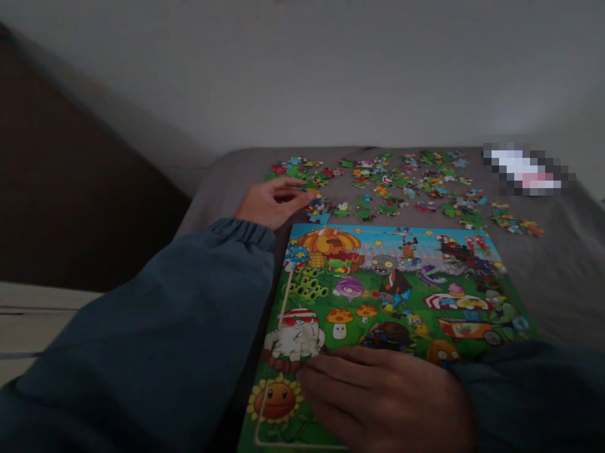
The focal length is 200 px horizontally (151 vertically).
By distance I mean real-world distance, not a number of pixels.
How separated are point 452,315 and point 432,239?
13.3 cm

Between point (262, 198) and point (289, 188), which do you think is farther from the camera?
point (289, 188)

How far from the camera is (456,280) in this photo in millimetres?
232

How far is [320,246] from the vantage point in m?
0.29

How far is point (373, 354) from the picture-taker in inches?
6.37

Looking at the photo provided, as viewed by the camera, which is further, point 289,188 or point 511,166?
point 511,166

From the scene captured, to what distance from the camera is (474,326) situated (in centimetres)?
19.8

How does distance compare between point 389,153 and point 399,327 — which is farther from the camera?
point 389,153

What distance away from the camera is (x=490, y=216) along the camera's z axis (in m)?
0.29

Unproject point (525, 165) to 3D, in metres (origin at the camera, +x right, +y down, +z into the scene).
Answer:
(0.428, -0.159, 0.324)

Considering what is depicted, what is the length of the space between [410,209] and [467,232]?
0.10 metres

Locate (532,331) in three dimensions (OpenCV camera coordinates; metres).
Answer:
(0.253, 0.156, 0.184)

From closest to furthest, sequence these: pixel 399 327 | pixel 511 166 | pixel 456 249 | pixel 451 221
1. pixel 399 327
2. pixel 456 249
3. pixel 451 221
4. pixel 511 166

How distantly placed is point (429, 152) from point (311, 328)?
0.48 m

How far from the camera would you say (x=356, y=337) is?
21.0 centimetres

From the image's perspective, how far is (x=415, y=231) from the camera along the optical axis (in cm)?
28.7

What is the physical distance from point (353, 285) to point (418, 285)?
84 mm

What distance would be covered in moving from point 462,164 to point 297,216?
0.37 meters

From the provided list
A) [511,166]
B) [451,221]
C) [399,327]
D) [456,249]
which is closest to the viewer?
[399,327]

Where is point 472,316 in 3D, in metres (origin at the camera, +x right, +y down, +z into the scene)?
(0.195, 0.140, 0.203)

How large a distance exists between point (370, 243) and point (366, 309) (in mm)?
114

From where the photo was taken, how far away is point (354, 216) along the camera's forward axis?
0.32 metres

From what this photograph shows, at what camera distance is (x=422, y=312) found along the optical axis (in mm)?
215
